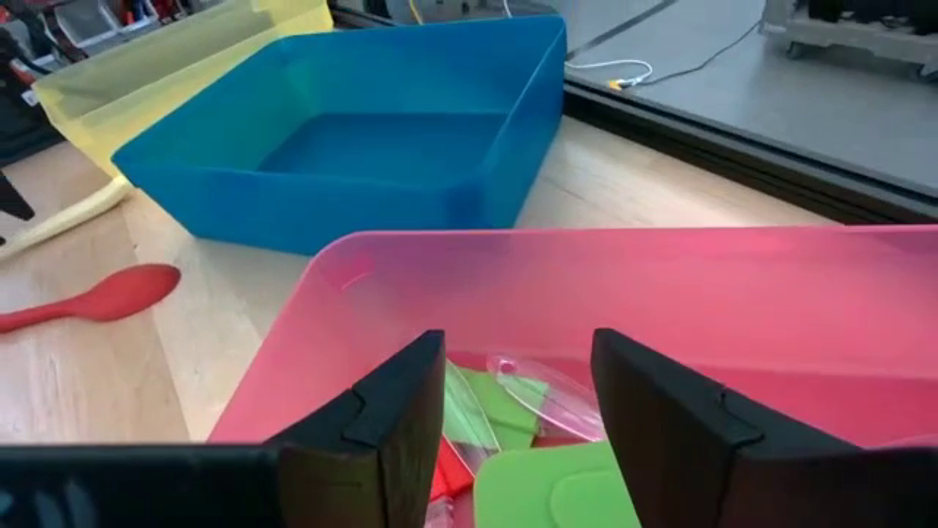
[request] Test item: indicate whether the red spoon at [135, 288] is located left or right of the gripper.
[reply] left
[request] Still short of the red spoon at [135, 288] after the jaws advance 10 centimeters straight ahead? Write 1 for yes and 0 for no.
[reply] 1
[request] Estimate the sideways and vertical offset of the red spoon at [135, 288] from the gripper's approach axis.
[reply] left by 22.6 centimeters; down by 6.4 centimeters
